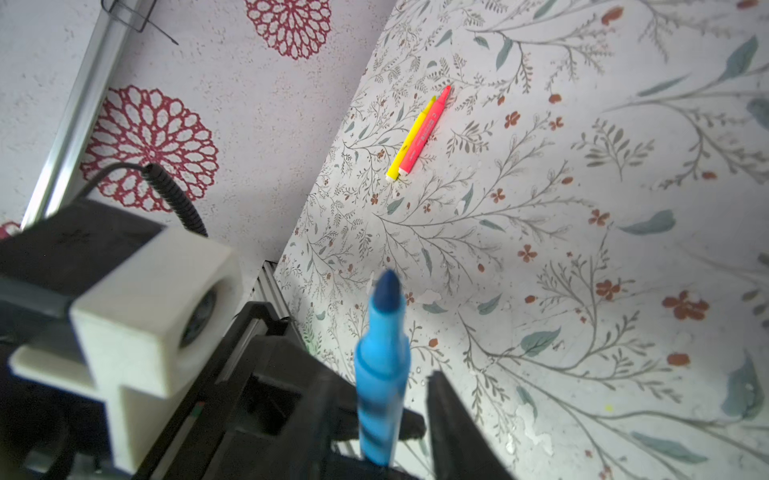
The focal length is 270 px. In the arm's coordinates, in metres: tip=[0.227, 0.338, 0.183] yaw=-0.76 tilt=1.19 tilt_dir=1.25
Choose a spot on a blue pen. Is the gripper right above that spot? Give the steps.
Blue pen: at (383, 354)
Where the gripper would land: (547, 391)
Gap right in the image ≈ 0.027 m, after correcting for the viewing angle (in raw pixels, the point is left of the landing spot)
Gap up in the image ≈ 0.005 m
Image right, in the arm's axes = (cos(yaw), sin(yaw)) = (cos(-0.76), sin(-0.76)) = (0.725, -0.689)
Image up, in the arm's axes = (-sin(yaw), cos(yaw)) = (0.689, 0.725)
Move = gap right * image right + gap up * image up = 0.027 * (0.725, -0.689) + 0.005 * (0.689, 0.725) = (0.023, -0.015) m
Target = tip + move = (0.227, 0.338) + (0.023, -0.015) = (0.250, 0.323) m
Distance to move = sqrt(0.023^2 + (-0.015)^2) = 0.027 m
Lined up (within 0.02 m)? 0.027 >= 0.02, so no
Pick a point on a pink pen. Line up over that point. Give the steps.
Pink pen: at (439, 105)
Where the gripper would land: (547, 391)
Gap right in the image ≈ -0.032 m
Gap up in the image ≈ 0.306 m
Image right, in the arm's axes = (cos(yaw), sin(yaw)) = (cos(-0.76), sin(-0.76)) = (0.725, -0.689)
Image up, in the arm's axes = (-sin(yaw), cos(yaw)) = (0.689, 0.725)
Move = gap right * image right + gap up * image up = -0.032 * (0.725, -0.689) + 0.306 * (0.689, 0.725) = (0.188, 0.244) m
Target = tip + move = (0.227, 0.338) + (0.188, 0.244) = (0.415, 0.582) m
Distance to move = sqrt(0.188^2 + 0.244^2) = 0.308 m
Already lined up (within 0.02 m)? 0.308 >= 0.02, so no
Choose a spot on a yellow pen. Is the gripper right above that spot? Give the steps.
Yellow pen: at (391, 177)
Where the gripper would land: (547, 391)
Gap right in the image ≈ -0.124 m
Gap up in the image ≈ 0.252 m
Image right, in the arm's axes = (cos(yaw), sin(yaw)) = (cos(-0.76), sin(-0.76)) = (0.725, -0.689)
Image up, in the arm's axes = (-sin(yaw), cos(yaw)) = (0.689, 0.725)
Move = gap right * image right + gap up * image up = -0.124 * (0.725, -0.689) + 0.252 * (0.689, 0.725) = (0.084, 0.268) m
Target = tip + move = (0.227, 0.338) + (0.084, 0.268) = (0.311, 0.606) m
Distance to move = sqrt(0.084^2 + 0.268^2) = 0.281 m
Lined up (within 0.02 m)? 0.281 >= 0.02, so no
